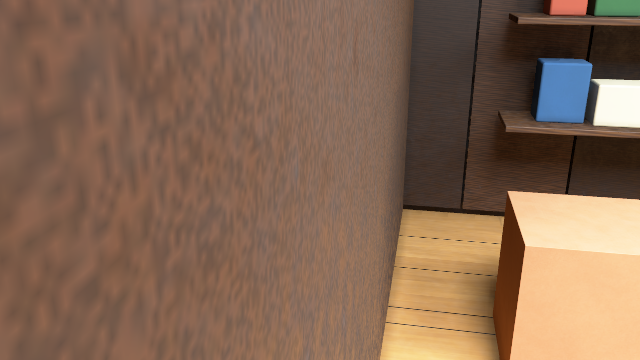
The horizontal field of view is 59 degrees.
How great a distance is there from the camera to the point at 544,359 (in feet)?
6.025

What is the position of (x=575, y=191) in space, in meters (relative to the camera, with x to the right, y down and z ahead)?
(1.415, 0.064, 3.142)

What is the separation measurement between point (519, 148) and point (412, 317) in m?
1.300

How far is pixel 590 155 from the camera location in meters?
3.063

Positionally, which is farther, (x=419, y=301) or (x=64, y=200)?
(x=419, y=301)

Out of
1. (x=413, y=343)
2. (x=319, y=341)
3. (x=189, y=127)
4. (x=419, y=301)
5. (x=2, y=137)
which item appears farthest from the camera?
(x=419, y=301)

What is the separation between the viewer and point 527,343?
6.002ft

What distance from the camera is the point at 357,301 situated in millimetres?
1150

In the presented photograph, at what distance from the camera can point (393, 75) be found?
177.5 centimetres

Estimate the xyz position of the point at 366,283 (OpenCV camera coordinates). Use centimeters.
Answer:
(10.9, 24.2, 132.5)

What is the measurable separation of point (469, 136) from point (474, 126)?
2.45 inches

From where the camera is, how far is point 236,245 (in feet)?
1.212

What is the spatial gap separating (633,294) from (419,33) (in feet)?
5.849

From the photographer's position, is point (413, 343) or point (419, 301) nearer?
point (413, 343)

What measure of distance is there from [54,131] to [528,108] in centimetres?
312.8

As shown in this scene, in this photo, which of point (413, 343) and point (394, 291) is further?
point (394, 291)

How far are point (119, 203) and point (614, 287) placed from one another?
70.97 inches

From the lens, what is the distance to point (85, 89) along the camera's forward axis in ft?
0.645

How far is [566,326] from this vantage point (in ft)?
5.852

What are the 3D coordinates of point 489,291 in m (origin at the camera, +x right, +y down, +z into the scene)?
(0.755, 0.497, 2.526)

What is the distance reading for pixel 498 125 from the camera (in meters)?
3.105

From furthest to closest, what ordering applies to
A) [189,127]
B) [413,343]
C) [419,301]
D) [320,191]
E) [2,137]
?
[419,301] > [413,343] > [320,191] > [189,127] > [2,137]

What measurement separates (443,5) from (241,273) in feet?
9.312
